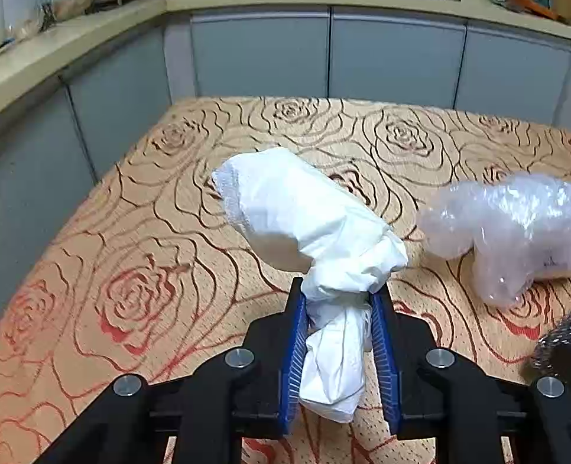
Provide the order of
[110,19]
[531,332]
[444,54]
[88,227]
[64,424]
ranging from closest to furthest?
[64,424]
[531,332]
[88,227]
[110,19]
[444,54]

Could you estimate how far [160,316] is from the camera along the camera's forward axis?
221 mm

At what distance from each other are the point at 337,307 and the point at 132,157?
33.0 cm

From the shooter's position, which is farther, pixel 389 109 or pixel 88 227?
pixel 389 109

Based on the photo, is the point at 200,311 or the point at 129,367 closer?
the point at 129,367

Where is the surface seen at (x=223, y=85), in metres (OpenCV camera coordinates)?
(-0.175, -0.390, 0.920)

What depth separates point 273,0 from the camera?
0.76 meters

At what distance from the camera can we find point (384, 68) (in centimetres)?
85.3

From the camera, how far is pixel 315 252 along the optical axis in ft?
0.36

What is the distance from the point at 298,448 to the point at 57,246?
0.25 m

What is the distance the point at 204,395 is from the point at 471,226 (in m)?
0.17

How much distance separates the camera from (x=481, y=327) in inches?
7.78

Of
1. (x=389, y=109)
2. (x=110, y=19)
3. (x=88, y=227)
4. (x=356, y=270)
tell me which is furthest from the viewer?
(x=110, y=19)

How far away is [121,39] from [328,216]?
73.7 centimetres

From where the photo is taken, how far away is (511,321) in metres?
0.20

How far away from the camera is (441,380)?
0.226 feet

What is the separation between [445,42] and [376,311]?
93.1 cm

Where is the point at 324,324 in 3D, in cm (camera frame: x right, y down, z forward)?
(1.2, 2.9, 11.2)

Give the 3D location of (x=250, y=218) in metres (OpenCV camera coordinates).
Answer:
(-0.012, -0.005, 0.124)

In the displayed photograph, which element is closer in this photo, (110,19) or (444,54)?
(110,19)

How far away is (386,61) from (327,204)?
0.87 meters

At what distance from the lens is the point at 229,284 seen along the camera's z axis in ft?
0.78

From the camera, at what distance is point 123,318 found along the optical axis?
21.9 cm
